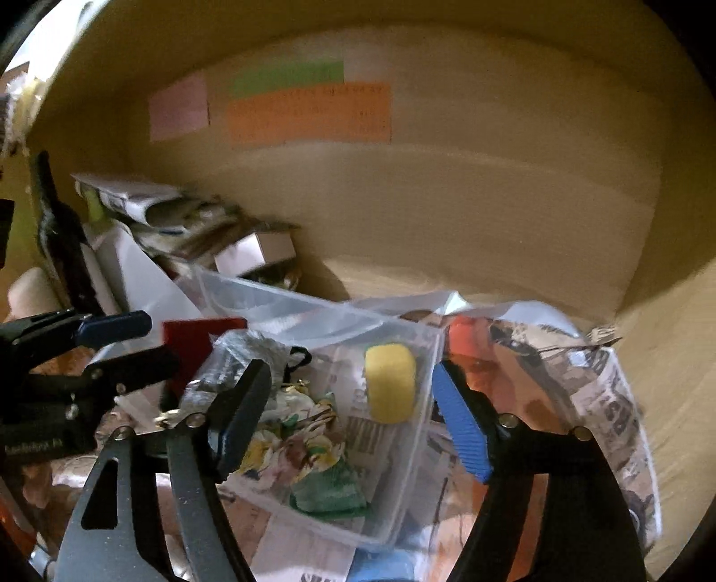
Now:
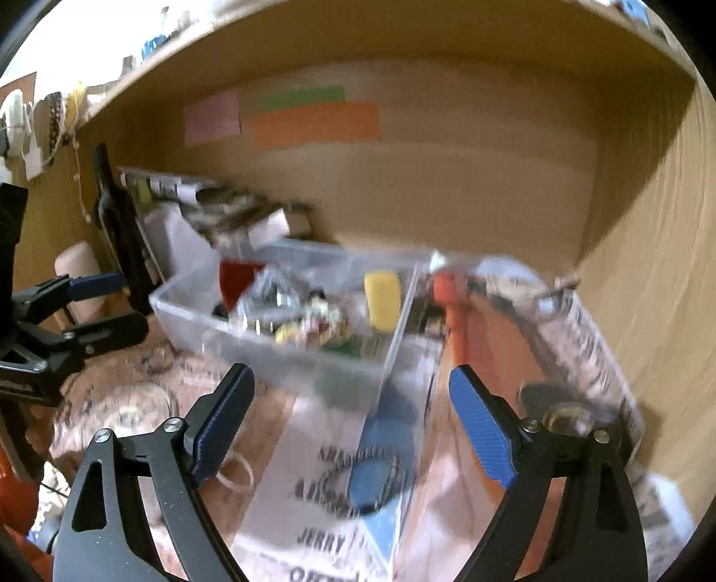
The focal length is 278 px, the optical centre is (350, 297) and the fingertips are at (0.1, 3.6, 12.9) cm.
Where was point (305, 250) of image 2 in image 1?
[285, 295]
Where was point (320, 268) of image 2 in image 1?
[305, 316]
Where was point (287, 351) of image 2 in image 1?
[250, 485]
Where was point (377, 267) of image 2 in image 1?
[380, 332]
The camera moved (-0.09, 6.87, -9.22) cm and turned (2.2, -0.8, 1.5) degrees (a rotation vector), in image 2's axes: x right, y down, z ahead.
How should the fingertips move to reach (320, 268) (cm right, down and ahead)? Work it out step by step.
Same point in image 1: (305, 316)
Lens distortion: small
Without the rotation = (305, 316) rotated by (-2.2, 0.8, -1.5) degrees = (309, 328)
Shift in y = 328 − 268 = 60 px
Pixels from centre = 328 − 297 = 31 px
Depth = (focal length × move down − pixels from centre × move ahead) ÷ shift = (278 × 6.87 − 31 × (-9.22)) ÷ 60 = (1909.86 − (-285.82)) ÷ 60 = 2195.68 ÷ 60 = 36.6 cm
Right of the camera = (x − centre x) × depth ÷ focal length = (320 − 350) × 36.6 ÷ 278 = -3.9 cm
Down from the camera = (y − centre y) × depth ÷ focal length = (268 − 297) × 36.6 ÷ 278 = -3.8 cm
From the fingertips = (right, down, depth) − fingertips = (-3.9, -3.8, 36.6) − (0.1, 3.6, 12.9) = (-4.0, -7.4, 23.7) cm
Between the fingers? no
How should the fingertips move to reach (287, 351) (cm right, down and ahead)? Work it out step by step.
Same point in image 1: (250, 485)
Lens distortion: too large to triangulate
Depth by eye ≈ 19.8 cm
Right of the camera ≈ -4.6 cm
Down from the camera ≈ 4.0 cm
From the fingertips = (right, down, depth) − fingertips = (-4.6, 4.0, 19.8) − (0.1, 3.6, 12.9) = (-4.7, 0.4, 6.9) cm
Between the fingers? no
